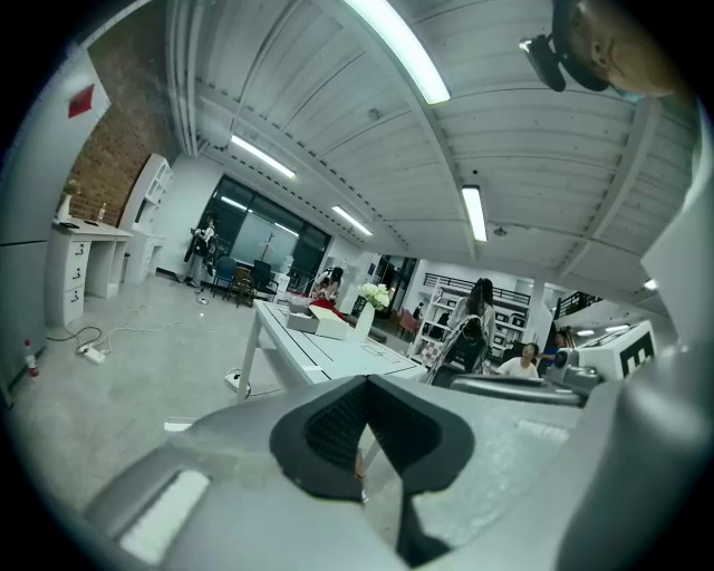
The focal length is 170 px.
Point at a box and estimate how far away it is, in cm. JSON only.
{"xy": [320, 321], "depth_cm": 66.7}
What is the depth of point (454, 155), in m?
1.45
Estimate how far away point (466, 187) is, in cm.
147.5
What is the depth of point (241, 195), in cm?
323.5
